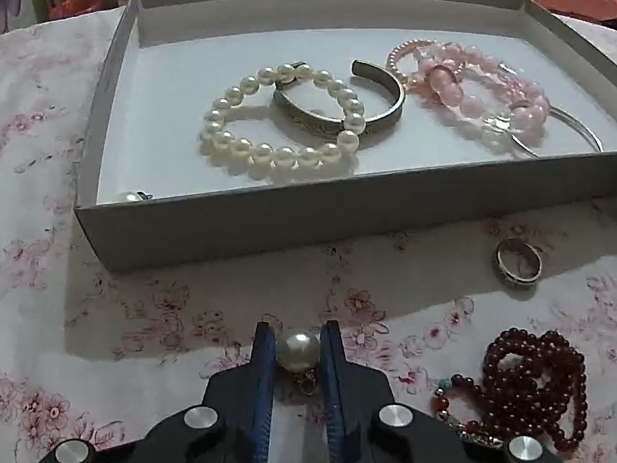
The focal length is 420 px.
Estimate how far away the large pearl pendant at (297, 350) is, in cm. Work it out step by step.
Real span ≈ 1.3 cm
Edges: (297, 329), (297, 373)
Span in pixels = 373 − 329 = 44 px
Depth = focal length × real span / span in pixels = 420 × 1.3 / 44 = 12.4 cm
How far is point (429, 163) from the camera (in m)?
0.183
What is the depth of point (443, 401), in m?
0.114
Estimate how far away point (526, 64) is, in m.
0.265
